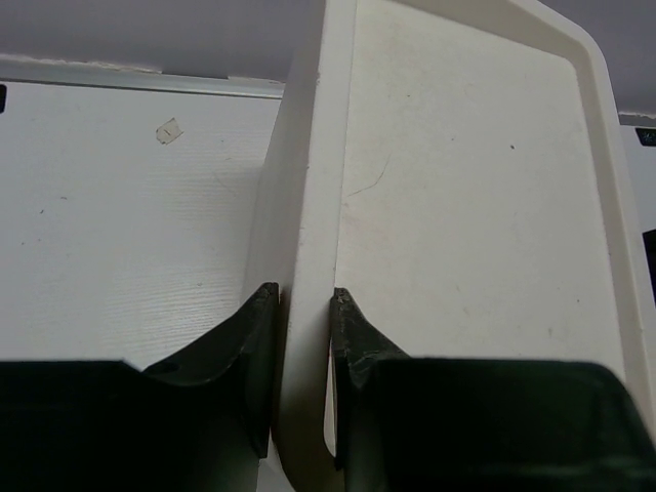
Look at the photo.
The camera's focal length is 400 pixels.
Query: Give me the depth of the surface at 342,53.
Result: Somewhere near 0.161 m.
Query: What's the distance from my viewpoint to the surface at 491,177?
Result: I'd say 0.210 m.
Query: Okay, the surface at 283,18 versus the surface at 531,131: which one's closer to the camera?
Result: The surface at 531,131 is in front.
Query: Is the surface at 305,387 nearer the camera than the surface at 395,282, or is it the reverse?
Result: The surface at 305,387 is closer to the camera.
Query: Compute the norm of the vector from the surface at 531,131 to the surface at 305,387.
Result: 0.198 m
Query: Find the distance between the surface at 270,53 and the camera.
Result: The depth is 0.464 m.
